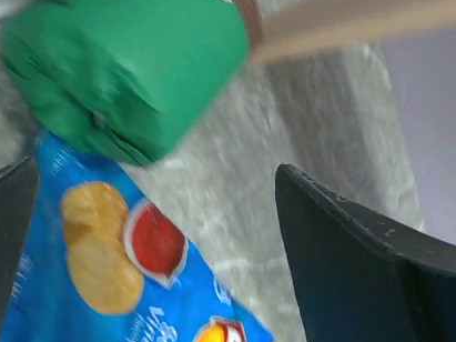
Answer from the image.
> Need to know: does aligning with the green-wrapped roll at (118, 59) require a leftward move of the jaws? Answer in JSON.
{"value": true}
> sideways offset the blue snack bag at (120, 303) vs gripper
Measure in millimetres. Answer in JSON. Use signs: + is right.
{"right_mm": -24}
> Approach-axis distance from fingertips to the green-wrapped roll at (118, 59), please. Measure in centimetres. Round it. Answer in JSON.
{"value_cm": 6}
